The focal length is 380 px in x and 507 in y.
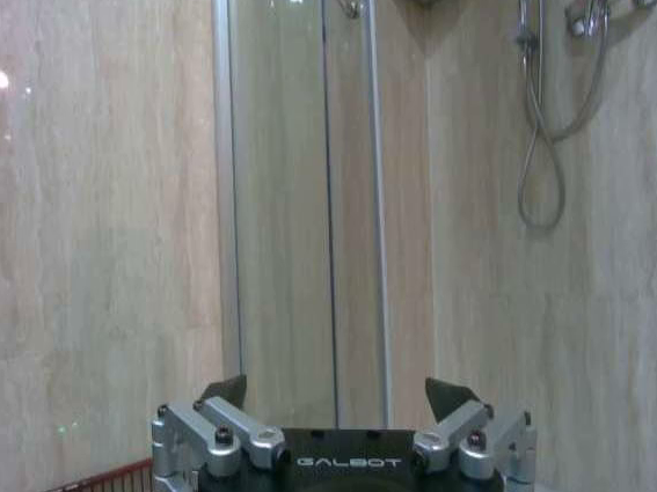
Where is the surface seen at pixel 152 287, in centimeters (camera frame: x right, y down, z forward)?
(-38.3, 6.8, 81.3)

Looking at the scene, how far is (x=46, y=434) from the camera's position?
0.689 m

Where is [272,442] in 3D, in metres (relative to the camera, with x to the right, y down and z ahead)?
(-0.019, 0.051, 0.128)

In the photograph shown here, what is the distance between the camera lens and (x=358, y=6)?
620mm

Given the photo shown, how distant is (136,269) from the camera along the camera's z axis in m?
0.794

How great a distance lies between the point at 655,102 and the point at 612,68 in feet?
0.395

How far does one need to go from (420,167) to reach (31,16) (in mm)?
1135

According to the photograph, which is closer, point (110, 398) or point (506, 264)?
point (110, 398)

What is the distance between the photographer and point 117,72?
0.786 metres

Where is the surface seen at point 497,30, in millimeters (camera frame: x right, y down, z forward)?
(548, -524, 1255)

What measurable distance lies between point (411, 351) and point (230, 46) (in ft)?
2.975

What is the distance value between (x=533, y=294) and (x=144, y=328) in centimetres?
106.6

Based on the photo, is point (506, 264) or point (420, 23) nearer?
point (506, 264)

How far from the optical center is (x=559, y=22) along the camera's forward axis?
3.689 ft

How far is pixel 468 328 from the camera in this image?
4.211 ft

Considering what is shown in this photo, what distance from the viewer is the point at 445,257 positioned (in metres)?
1.361

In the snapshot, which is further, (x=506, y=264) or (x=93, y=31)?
(x=506, y=264)

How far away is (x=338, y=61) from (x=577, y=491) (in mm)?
1082

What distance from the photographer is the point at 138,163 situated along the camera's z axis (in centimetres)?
80.5

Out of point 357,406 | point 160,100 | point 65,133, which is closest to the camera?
point 65,133

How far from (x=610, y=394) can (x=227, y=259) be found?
102.1 centimetres

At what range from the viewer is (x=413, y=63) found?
55.32 inches

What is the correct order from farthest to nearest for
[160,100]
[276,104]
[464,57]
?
[464,57]
[276,104]
[160,100]
